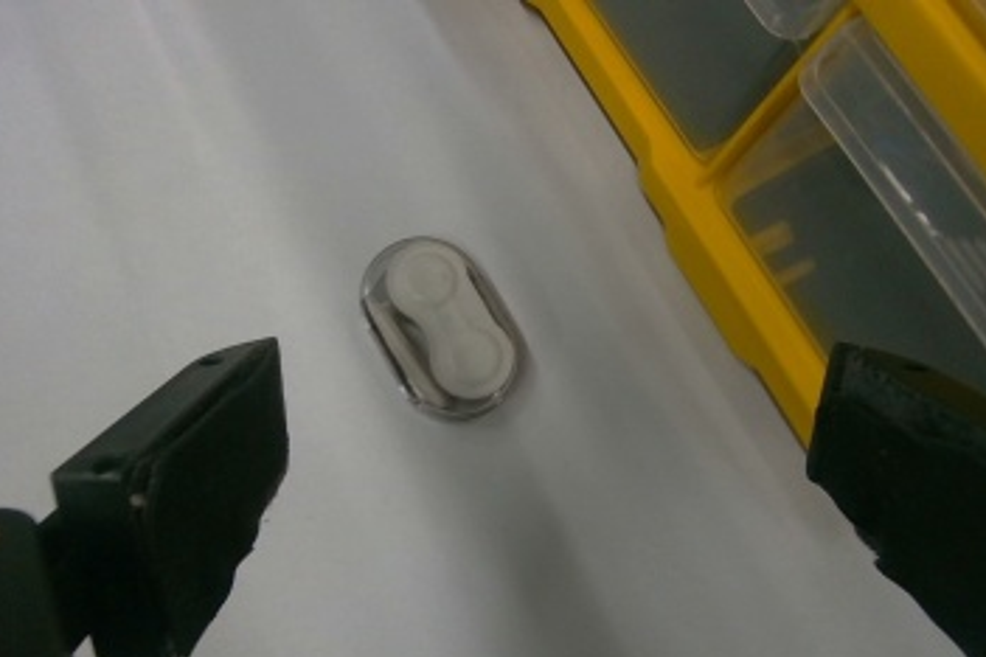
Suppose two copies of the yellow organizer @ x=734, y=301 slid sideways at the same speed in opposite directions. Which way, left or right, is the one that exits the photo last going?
left
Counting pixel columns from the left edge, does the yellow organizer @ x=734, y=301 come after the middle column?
yes
